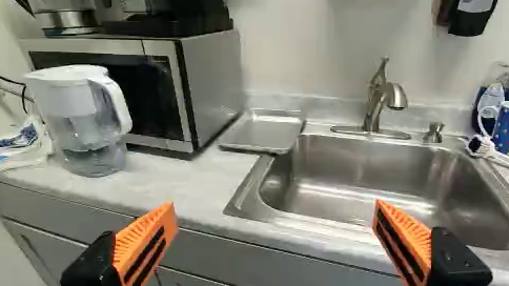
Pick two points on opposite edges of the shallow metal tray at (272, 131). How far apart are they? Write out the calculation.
Actual size ≈ 23.3 cm
Edges: (229, 128), (298, 133)
Size in the image = √((298 − 229)² + (133 − 128)²) = 69 px
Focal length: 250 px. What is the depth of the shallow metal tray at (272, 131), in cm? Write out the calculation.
Depth = focal length × actual size ÷ size in the image = 250 × 23.3 ÷ 69 = 84.4 cm
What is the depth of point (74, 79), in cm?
51.9
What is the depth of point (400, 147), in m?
0.797
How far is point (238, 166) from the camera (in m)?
0.679
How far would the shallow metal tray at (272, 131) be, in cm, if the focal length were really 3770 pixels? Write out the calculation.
Depth = focal length × actual size ÷ size in the image = 3770 × 23.3 ÷ 69 = 1273.1 cm
